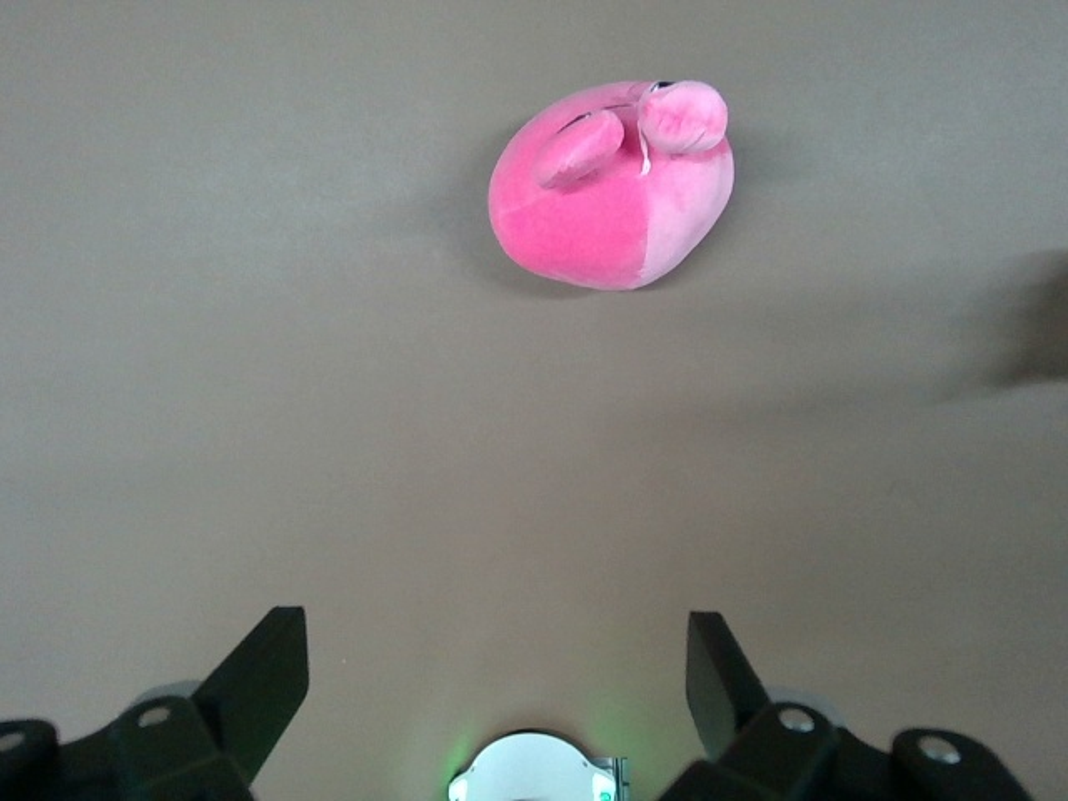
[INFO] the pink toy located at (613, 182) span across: 171 mm
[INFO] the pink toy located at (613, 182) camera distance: 410 mm
